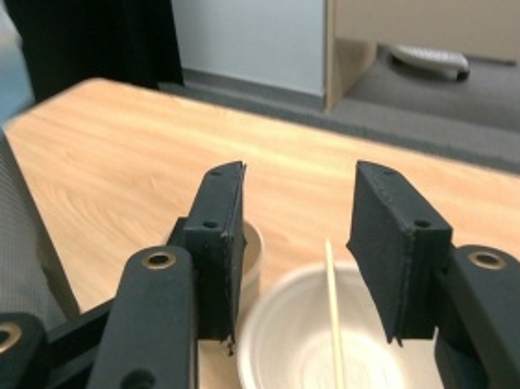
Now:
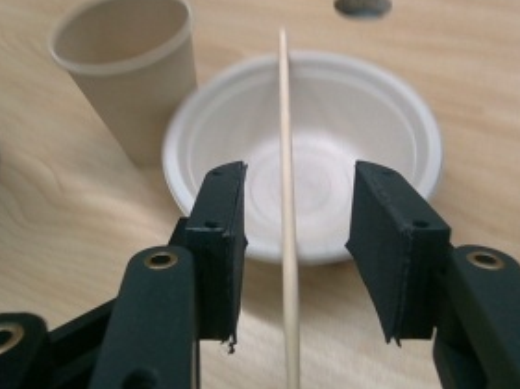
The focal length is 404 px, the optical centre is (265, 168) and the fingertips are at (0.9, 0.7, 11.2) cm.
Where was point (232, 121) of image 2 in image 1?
[288, 319]
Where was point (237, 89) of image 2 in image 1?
[293, 293]
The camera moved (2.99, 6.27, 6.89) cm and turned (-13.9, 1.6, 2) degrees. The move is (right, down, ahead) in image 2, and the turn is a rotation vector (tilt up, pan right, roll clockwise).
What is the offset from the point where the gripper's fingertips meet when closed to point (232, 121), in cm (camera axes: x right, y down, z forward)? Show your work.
In image 1: (288, 319)
Lens distortion: small
Without the rotation = (288, 319) rotated by (13.9, -1.6, -2) degrees = (279, 214)
Disparity in y = 214 - 121 = 93 px
Pixels from centre = 214 - 168 = 46 px
Depth = (focal length × move down - pixels from centre × move ahead) / disparity = (404 × 6.27 - 46 × 6.89) / 93 = (2533.08 - 316.94) / 93 = 2216.14 / 93 = 23.8 cm
Right of the camera = (x - centre x) × depth / focal length = (232 - 265) × 23.8 / 404 = -1.9 cm
Down from the camera = (y - centre y) × depth / focal length = (121 - 168) × 23.8 / 404 = -2.8 cm
From the fingertips = (right, down, depth) - fingertips = (-1.9, -2.8, 23.8) - (0.9, 0.7, 11.2) = (-2.8, -3.5, 12.6) cm
Is that point where the fingertips would close? no
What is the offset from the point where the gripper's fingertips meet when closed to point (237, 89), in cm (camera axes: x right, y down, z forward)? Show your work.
In image 1: (293, 293)
Lens distortion: small
Without the rotation = (293, 293) rotated by (13.9, -1.6, -2) degrees = (283, 190)
Disparity in y = 190 - 89 = 101 px
Pixels from centre = 190 - 168 = 22 px
Depth = (focal length × move down - pixels from centre × move ahead) / disparity = (404 × 6.27 - 22 × 6.89) / 101 = (2533.08 - 151.58) / 101 = 2381.5 / 101 = 23.6 cm
Right of the camera = (x - centre x) × depth / focal length = (237 - 265) × 23.6 / 404 = -1.6 cm
Down from the camera = (y - centre y) × depth / focal length = (89 - 168) × 23.6 / 404 = -4.6 cm
From the fingertips = (right, down, depth) - fingertips = (-1.6, -4.6, 23.6) - (0.9, 0.7, 11.2) = (-2.5, -5.3, 12.4) cm
Is that point where the fingertips would close? no
